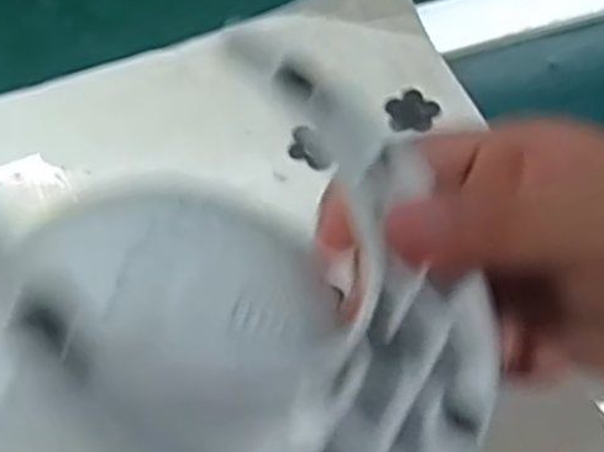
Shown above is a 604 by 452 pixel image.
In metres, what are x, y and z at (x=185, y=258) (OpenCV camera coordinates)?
(-0.028, 0.008, 0.188)

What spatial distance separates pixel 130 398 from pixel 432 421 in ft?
0.219

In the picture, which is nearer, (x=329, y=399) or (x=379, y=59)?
(x=329, y=399)

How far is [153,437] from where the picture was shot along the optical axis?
14.1 cm

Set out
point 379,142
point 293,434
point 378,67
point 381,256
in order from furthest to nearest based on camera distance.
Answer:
point 378,67
point 379,142
point 381,256
point 293,434

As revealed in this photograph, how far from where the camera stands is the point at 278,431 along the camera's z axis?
6.17 inches

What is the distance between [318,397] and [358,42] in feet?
0.960

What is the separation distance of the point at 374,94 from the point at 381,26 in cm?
4.8

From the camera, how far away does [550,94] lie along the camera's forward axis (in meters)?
0.425

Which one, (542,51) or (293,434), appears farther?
(542,51)

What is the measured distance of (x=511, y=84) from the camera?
16.95 inches

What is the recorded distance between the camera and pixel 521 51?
1.448 ft

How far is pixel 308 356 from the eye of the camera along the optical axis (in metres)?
0.173

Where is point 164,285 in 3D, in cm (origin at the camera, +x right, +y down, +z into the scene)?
(-3.2, 1.4, 18.1)

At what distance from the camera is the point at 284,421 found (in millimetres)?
159

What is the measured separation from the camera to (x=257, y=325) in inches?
7.06

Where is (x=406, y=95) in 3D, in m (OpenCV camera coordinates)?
(0.051, -0.064, 0.409)

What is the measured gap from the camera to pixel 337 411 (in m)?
0.162

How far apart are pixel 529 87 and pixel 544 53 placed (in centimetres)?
2.4

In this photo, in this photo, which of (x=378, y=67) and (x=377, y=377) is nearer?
(x=377, y=377)

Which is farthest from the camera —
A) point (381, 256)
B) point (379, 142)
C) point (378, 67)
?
point (378, 67)

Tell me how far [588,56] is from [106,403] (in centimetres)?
36.7
